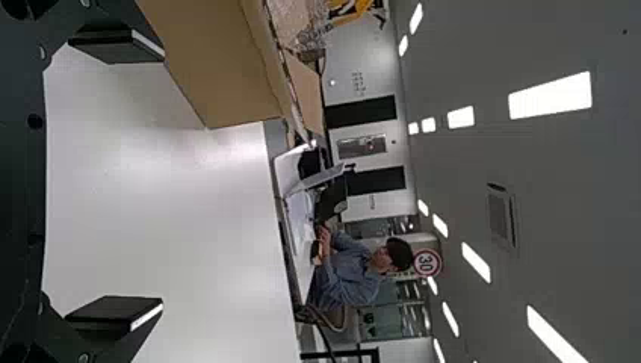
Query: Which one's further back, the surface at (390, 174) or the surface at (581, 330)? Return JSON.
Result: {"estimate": "surface at (390, 174)"}
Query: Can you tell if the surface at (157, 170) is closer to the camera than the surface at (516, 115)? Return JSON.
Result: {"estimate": true}
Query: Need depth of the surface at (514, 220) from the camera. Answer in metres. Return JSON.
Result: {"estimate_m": 3.82}
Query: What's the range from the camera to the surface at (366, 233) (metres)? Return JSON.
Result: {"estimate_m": 11.09}
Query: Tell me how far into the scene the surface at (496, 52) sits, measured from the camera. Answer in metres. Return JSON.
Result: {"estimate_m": 3.74}
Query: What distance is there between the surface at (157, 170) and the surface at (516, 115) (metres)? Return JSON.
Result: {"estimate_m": 3.83}
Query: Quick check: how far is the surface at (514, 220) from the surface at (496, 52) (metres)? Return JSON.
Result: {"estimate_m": 1.96}
